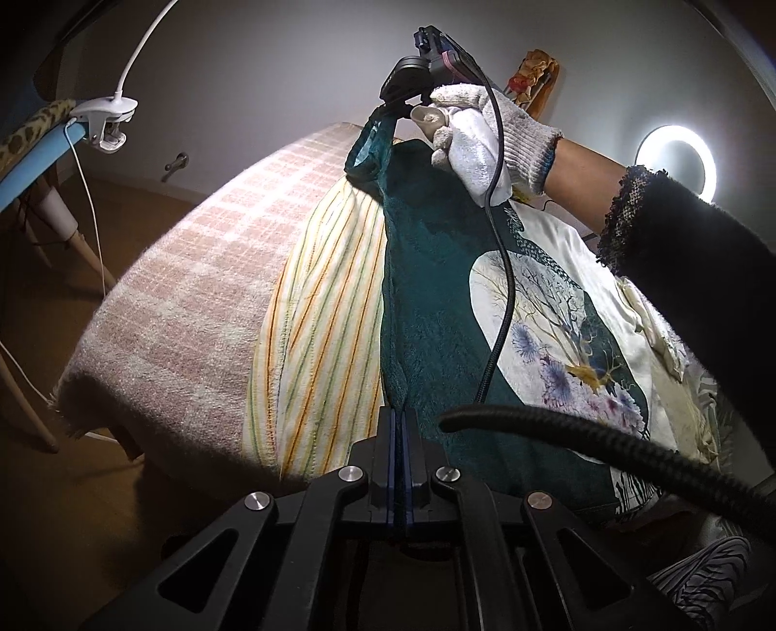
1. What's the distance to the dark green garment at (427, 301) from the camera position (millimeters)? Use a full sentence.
From the viewpoint of this photo, the dark green garment at (427, 301) is 231 mm away.
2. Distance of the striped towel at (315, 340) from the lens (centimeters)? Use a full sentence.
Seen from the camera, the striped towel at (315, 340) lies at a depth of 17.4 cm.
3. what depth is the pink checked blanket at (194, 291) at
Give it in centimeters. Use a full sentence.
Measured from the camera, the pink checked blanket at (194, 291) is 16.3 cm away.
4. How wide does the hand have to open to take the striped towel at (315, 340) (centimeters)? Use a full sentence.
From the image, the width of the striped towel at (315, 340) is estimated at 7.4 cm.
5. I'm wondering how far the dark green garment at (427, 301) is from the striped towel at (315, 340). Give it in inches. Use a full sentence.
The distance separating the striped towel at (315, 340) and the dark green garment at (427, 301) is roughly 3.8 in.
